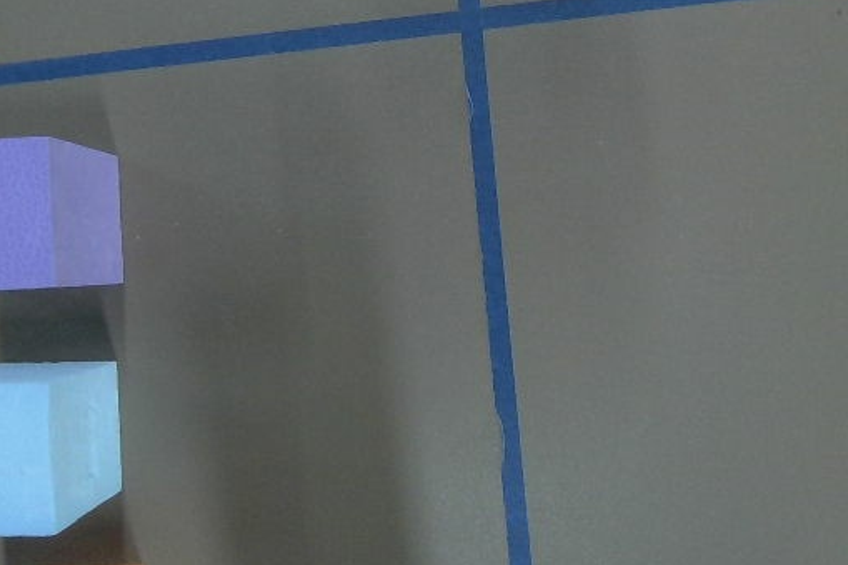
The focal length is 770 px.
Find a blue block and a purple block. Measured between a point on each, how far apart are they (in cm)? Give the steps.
Blue block: at (15, 439), depth ≈ 30.5 cm
Purple block: at (12, 214), depth ≈ 30.6 cm
Offset in the image plane ≈ 8.9 cm
Depth offset = 30.6 − 30.5 = 0.1 cm
Straight-line distance = √(offset in the image plane² + depth offset²) = √(8.9² + 0.1²) = 8.9 cm
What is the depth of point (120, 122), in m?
0.37
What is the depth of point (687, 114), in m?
0.35
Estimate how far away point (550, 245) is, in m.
0.35
